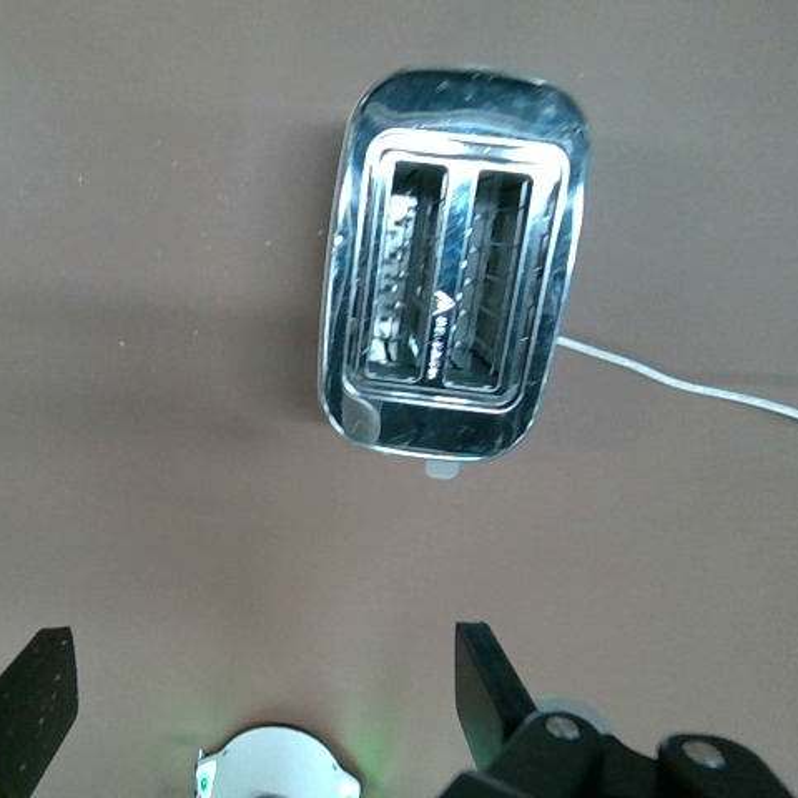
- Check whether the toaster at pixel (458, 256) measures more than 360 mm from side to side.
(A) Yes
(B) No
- B
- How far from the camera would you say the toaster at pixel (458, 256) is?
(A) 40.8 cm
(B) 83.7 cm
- A
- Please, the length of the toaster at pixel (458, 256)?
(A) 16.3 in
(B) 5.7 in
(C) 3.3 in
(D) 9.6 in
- D
